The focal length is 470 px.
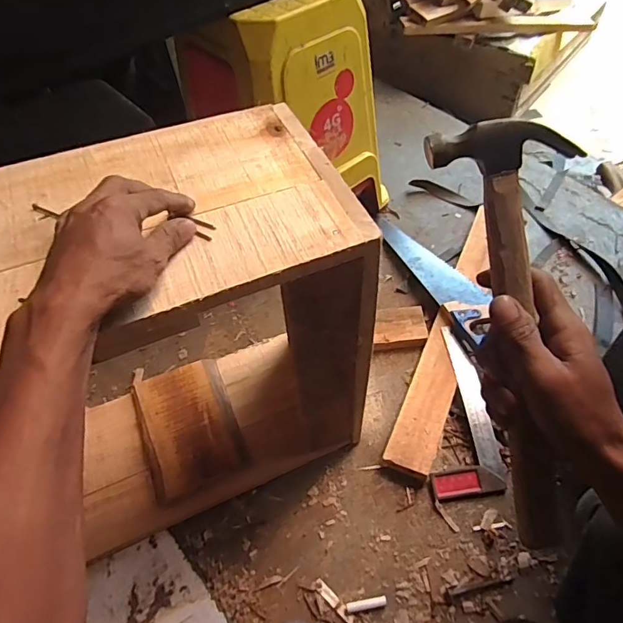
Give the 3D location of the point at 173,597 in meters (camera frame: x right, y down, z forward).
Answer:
(-0.191, 0.398, 0.678)

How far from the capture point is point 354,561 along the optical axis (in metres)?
0.691

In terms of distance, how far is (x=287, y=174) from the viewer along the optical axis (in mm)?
466

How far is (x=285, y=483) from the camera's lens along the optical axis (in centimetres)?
76.5

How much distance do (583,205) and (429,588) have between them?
90.3cm

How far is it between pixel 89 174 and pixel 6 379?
0.259 m

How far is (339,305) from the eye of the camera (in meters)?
0.464

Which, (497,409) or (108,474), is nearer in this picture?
(497,409)

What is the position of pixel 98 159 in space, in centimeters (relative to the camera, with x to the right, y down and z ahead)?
(-21.3, -15.4, 48.8)

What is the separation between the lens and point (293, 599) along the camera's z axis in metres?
0.669

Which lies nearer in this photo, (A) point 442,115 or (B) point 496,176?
(B) point 496,176

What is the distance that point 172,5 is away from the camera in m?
0.650

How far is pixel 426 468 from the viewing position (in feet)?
2.367

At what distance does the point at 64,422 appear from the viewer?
28.7 cm

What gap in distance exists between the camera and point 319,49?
0.771 m

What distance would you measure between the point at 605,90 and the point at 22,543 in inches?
77.91

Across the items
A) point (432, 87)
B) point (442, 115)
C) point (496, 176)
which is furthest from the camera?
point (432, 87)

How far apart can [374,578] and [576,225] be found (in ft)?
2.776

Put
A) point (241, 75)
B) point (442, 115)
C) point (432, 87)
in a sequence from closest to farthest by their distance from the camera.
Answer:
point (241, 75), point (442, 115), point (432, 87)

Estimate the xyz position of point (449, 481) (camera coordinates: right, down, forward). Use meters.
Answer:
(0.220, 0.269, 0.733)

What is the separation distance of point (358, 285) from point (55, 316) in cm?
25.5

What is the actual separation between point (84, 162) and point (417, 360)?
606 millimetres

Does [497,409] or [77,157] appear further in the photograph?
[77,157]
